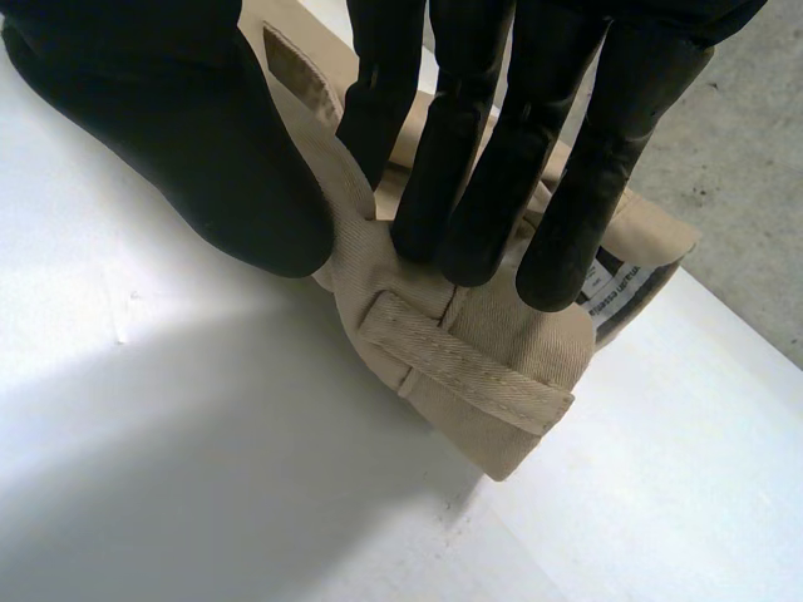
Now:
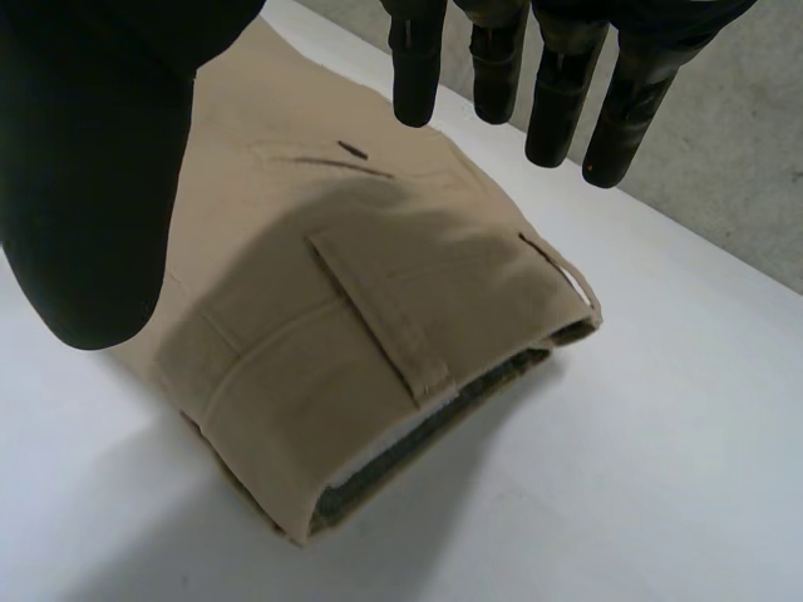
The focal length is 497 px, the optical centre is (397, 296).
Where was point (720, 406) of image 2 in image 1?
[772, 536]
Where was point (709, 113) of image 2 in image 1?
[799, 212]
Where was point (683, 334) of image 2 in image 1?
[736, 442]
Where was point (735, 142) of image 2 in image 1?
out of view
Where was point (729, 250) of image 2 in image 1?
[792, 358]
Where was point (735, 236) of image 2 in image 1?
[801, 345]
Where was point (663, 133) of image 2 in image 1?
[743, 222]
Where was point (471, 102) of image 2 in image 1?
hidden
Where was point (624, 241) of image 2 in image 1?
[684, 327]
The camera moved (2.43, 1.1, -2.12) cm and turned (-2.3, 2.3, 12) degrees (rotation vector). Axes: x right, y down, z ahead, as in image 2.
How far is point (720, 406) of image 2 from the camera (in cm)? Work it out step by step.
In image 1: (772, 536)
Lens distortion: small
Without the rotation = (772, 536) rotated by (2.3, -2.3, -12) degrees = (774, 428)
Disparity in x = 774 − 720 = 54 px
Pixels from centre = 774 − 397 = 377 px
Depth = (focal length × move right − pixels from centre × move ahead) / disparity = (497 × 2.43 − 377 × (-2.12)) / 54 = (1207.71 − (-799.24)) / 54 = 2006.95 / 54 = 37.2 cm
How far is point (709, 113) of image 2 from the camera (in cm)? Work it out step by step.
In image 1: (799, 212)
Lens distortion: small
Without the rotation = (799, 212) rotated by (2.3, -2.3, -12) degrees = (744, 116)
Disparity in x = 744 − 709 = 35 px
Pixels from centre = 744 − 397 = 347 px
Depth = (focal length × move right − pixels from centre × move ahead) / disparity = (497 × 2.43 − 347 × (-2.12)) / 35 = (1207.71 − (-735.64)) / 35 = 1943.35 / 35 = 55.5 cm
